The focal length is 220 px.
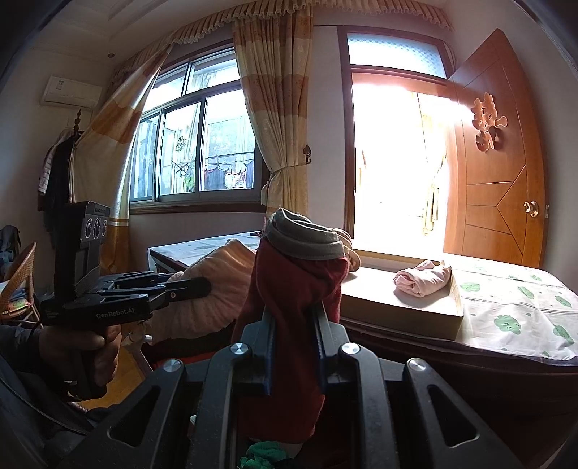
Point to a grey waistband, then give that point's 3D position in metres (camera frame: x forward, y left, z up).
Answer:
(307,239), at (0.117, -0.008, 0.004)

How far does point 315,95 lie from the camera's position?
1.200 meters

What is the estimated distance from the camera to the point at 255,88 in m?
1.159

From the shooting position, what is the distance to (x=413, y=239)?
2666 millimetres

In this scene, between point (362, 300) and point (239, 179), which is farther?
point (239, 179)

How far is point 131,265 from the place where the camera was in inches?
71.02

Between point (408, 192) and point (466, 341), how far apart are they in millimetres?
2864

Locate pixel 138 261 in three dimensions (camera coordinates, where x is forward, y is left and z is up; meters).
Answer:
(1.803, 1.493, -0.136)

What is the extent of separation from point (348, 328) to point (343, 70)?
62.30 inches

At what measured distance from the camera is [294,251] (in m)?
0.116

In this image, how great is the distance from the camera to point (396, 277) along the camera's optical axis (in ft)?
1.033

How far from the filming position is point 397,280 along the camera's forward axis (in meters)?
0.306

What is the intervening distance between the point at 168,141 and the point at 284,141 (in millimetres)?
1230

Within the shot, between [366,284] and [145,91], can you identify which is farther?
[145,91]

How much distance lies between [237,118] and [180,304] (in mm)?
1692

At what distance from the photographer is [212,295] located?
198 millimetres

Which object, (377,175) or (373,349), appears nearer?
(373,349)

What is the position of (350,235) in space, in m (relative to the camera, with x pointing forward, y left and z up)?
(1.343, -0.363, 0.069)
